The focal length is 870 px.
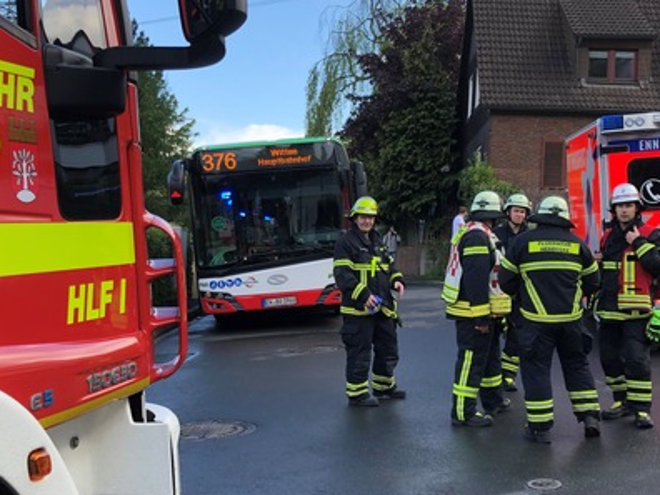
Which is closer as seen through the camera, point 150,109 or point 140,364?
point 140,364

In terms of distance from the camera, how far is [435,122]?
3038 cm

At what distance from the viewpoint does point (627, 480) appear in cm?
548

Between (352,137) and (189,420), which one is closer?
(189,420)

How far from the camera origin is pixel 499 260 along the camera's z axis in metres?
7.32

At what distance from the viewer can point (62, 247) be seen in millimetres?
2117

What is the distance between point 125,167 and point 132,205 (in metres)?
0.11

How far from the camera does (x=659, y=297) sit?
7.17 m

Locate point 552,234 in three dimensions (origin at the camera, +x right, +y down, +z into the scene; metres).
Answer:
(1.66, -0.10, 6.58)

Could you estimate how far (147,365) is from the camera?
252 centimetres

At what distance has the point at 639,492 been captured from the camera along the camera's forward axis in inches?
206

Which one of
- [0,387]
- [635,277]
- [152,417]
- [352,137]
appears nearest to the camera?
[0,387]

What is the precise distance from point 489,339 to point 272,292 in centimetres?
722

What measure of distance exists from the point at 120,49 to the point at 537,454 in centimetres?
488

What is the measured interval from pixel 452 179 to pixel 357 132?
418 centimetres

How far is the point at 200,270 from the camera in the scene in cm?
1451

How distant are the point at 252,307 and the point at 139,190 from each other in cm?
1170

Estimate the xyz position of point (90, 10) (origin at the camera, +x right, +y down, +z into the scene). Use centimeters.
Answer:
(-65, -65, 241)

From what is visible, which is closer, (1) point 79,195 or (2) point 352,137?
(1) point 79,195

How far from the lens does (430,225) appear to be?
2992 cm

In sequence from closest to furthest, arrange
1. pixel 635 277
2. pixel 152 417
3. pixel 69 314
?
pixel 69 314 → pixel 152 417 → pixel 635 277

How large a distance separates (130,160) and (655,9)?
29.5 metres

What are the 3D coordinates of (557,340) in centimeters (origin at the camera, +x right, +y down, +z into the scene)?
(172, 71, 661)
